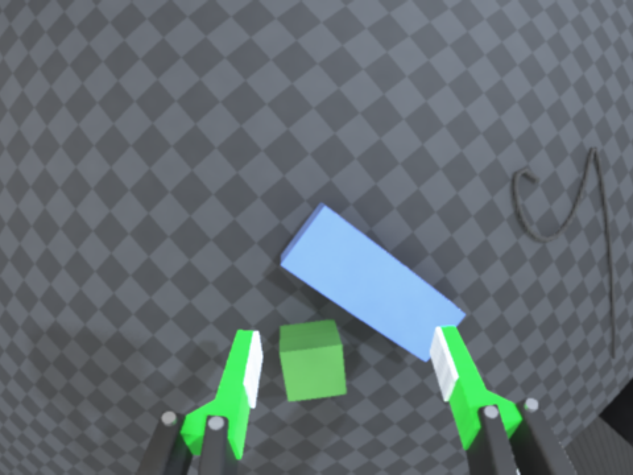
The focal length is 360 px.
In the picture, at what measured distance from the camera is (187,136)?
15.8 cm

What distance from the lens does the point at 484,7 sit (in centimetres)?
15.5

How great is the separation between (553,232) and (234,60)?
0.200 meters

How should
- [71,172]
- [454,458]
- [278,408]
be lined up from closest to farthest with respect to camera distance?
[71,172] < [278,408] < [454,458]

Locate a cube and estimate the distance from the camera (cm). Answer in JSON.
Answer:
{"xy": [311, 360], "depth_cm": 15.6}

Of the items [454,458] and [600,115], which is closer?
[600,115]

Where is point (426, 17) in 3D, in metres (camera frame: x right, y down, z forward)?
(0.056, -0.112, 0.155)

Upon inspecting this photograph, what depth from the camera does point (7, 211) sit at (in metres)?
0.155

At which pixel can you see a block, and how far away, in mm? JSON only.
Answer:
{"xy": [368, 281], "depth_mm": 162}

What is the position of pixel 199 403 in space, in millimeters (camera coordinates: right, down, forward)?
(-68, 96, 187)

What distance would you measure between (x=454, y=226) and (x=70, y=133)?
206 mm

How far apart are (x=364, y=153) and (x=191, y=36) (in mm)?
102

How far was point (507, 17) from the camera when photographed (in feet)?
0.515

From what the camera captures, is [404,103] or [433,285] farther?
[433,285]

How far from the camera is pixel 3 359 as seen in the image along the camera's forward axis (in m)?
0.172

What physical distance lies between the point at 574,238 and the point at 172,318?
0.241 meters

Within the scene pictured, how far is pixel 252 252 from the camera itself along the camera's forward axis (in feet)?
0.565

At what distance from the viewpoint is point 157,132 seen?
0.514 feet

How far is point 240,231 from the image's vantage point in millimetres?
170
